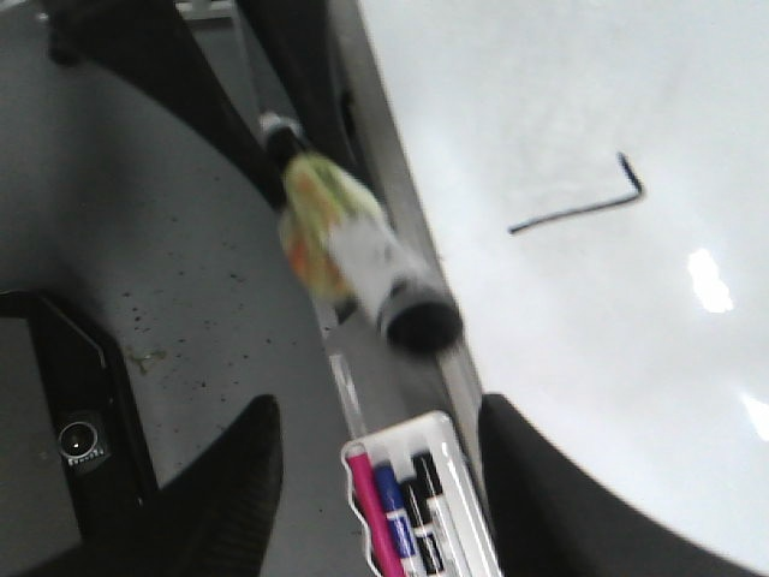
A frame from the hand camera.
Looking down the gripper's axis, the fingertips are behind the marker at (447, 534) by 0.23 m.
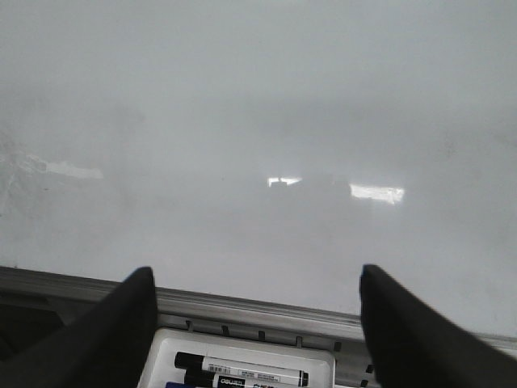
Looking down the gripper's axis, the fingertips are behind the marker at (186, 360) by 0.24 m.
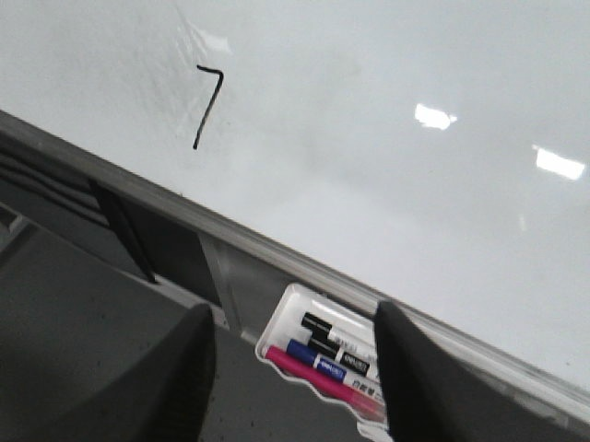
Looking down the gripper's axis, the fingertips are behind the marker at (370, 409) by 0.24 m.
